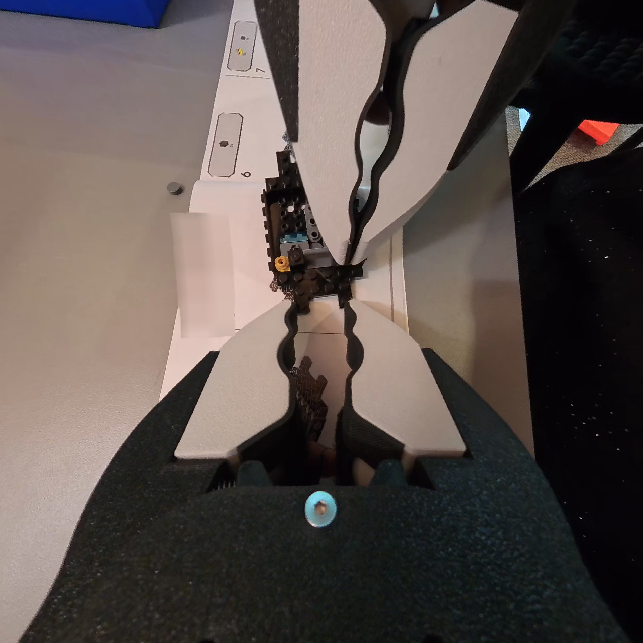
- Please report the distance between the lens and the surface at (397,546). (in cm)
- Along the camera's viewing axis, the surface at (397,546) is 4.5 centimeters out.
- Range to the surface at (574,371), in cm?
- In this image, the depth of the surface at (574,371) is roughly 14.4 centimeters.
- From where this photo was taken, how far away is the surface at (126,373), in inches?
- The surface at (126,373) appears at a camera distance of 5.5 inches.
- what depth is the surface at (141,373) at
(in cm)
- Looking through the camera, the surface at (141,373) is about 14.0 centimeters away.
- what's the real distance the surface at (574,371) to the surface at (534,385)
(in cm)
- Between the surface at (574,371) and the surface at (534,385), the distance is 2.0 centimeters.
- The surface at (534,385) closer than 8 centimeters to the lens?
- nope
